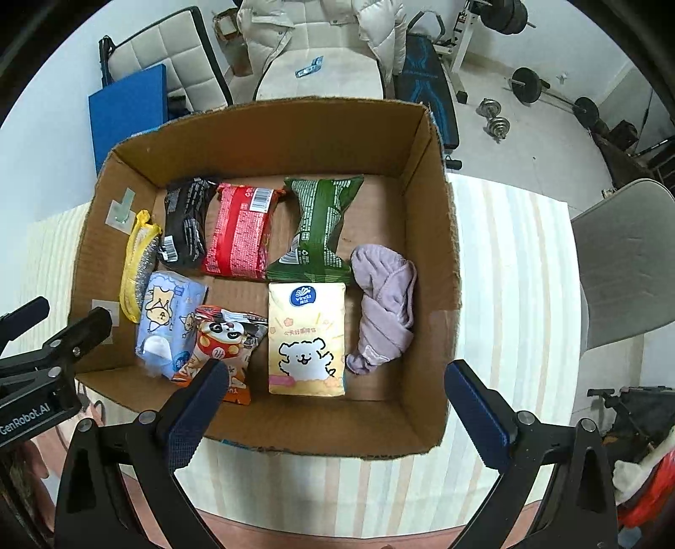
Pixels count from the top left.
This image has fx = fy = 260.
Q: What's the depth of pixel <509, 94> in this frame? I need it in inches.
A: 44.1 inches
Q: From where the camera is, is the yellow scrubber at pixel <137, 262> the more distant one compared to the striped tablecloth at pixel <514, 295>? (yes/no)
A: No
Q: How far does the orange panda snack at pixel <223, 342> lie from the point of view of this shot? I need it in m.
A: 0.207 meters
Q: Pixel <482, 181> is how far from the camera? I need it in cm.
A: 27.1 centimeters
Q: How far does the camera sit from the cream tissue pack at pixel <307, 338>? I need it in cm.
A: 19.3 centimeters
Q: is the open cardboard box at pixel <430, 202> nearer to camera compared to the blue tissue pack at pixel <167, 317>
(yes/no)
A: Yes
